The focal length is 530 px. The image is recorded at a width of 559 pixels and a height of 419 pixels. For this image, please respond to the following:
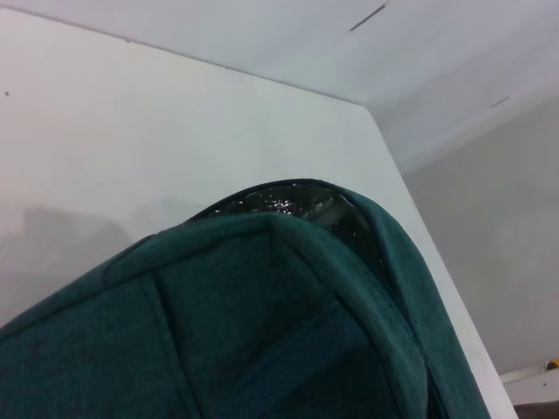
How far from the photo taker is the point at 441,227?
166.3 centimetres

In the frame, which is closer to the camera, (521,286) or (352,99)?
(352,99)

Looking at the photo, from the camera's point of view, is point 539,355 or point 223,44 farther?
point 539,355

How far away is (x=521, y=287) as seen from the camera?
5.172ft

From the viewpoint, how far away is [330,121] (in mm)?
706

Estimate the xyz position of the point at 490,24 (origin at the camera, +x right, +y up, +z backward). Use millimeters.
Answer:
(288, 251, -715)

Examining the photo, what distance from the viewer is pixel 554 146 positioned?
4.851 ft

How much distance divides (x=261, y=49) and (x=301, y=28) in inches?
1.75

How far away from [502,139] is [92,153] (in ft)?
4.67

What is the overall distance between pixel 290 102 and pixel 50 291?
0.41 metres

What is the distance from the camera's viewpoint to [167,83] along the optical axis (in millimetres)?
460

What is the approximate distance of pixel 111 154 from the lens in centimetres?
37.6

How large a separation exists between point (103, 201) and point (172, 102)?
13.7 centimetres

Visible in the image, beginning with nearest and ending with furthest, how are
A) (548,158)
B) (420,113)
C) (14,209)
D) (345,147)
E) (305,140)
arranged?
(14,209), (305,140), (345,147), (420,113), (548,158)

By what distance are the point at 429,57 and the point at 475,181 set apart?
0.94 m

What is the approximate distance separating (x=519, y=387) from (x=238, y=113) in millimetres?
1481

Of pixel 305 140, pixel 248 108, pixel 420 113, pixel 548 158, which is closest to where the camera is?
pixel 248 108

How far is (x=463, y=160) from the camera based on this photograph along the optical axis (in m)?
1.60

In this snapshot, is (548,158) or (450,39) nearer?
(450,39)

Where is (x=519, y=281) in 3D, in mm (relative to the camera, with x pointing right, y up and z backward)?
(720, -204, -1576)

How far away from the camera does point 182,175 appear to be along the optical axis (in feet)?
1.40

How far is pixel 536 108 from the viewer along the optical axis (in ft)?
4.85

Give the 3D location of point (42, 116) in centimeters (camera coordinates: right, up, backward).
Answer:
(-14.8, 6.1, -34.3)
